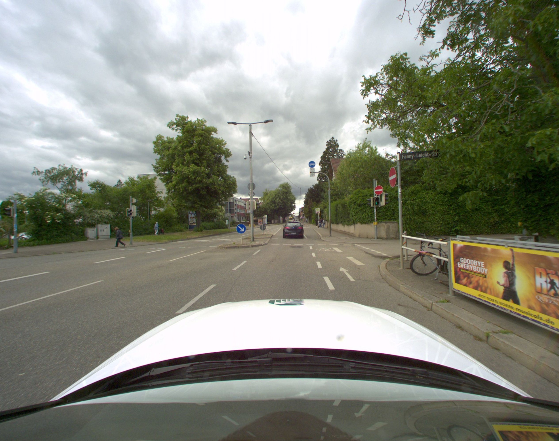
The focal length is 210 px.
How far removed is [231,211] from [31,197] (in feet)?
78.4

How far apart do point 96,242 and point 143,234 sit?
7419 millimetres

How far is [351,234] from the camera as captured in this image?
17.9 meters

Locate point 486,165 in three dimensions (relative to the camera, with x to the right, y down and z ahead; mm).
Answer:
(4273, -1115, 4329)

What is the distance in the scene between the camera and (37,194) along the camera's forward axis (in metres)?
17.4

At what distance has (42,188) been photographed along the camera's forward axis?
1702cm

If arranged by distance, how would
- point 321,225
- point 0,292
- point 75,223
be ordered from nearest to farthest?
point 0,292
point 75,223
point 321,225

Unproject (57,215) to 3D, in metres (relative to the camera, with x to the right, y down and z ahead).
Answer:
(-17.49, -0.42, 17.24)

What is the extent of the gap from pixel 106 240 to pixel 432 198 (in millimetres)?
26768

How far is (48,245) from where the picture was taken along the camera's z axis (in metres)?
17.2

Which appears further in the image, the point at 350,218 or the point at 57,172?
the point at 57,172

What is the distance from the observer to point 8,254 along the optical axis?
13933mm

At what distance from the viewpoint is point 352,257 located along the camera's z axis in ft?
27.5

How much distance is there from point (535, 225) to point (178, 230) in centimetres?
3438

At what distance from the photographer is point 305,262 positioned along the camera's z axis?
7.63 metres

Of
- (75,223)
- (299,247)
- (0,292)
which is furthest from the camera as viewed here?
(75,223)

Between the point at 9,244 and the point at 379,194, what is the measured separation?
86.9 feet

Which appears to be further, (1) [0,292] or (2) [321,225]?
(2) [321,225]

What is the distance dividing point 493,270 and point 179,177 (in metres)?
26.3

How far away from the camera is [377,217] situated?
14.6 meters

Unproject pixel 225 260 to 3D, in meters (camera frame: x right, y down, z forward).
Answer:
(-2.09, 1.54, 8.39)

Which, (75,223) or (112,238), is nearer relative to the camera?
(75,223)

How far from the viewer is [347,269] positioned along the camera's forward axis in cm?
644
